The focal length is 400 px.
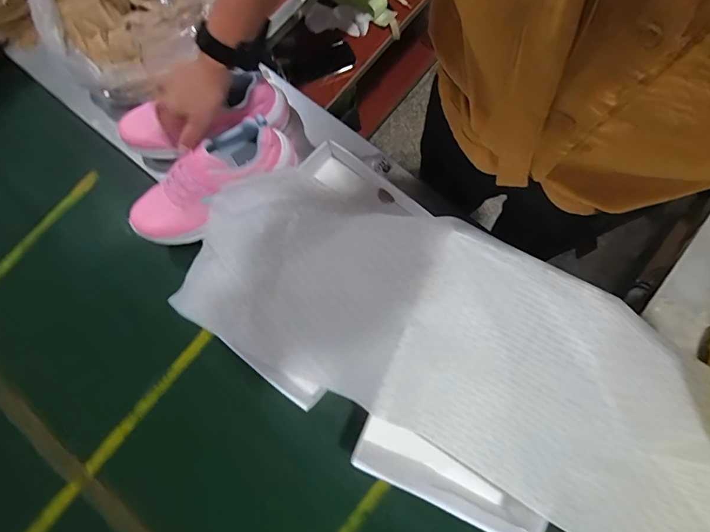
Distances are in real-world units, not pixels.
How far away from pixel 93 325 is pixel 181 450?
0.946 ft

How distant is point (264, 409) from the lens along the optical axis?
2.841ft

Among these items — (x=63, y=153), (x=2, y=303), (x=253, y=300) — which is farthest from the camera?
(x=63, y=153)

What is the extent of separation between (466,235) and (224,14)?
0.375m

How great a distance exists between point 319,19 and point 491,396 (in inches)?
39.14

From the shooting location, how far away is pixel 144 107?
0.649 m

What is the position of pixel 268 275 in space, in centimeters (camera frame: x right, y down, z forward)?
(-11.9, 1.2, 57.6)

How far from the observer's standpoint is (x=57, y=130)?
91.4cm

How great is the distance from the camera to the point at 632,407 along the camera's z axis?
1.474 ft

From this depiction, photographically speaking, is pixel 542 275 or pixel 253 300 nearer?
pixel 542 275

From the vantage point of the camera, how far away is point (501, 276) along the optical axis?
492 millimetres

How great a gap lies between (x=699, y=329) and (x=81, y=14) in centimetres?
110.1

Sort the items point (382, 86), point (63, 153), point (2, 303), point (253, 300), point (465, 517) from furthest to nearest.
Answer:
1. point (382, 86)
2. point (63, 153)
3. point (2, 303)
4. point (253, 300)
5. point (465, 517)

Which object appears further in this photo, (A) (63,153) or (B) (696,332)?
(A) (63,153)

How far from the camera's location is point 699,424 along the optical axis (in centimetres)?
48.0

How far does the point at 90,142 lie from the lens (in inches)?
38.09

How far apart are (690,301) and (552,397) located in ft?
1.182

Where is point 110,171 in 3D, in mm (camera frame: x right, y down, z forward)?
(-589, -232, 1012)

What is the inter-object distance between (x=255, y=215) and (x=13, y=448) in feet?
1.968

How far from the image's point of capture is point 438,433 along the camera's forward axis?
0.494 metres

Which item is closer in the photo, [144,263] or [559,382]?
[559,382]

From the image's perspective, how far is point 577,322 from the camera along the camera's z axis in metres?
0.459

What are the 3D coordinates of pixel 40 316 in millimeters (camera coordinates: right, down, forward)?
(-549, 86, 753)
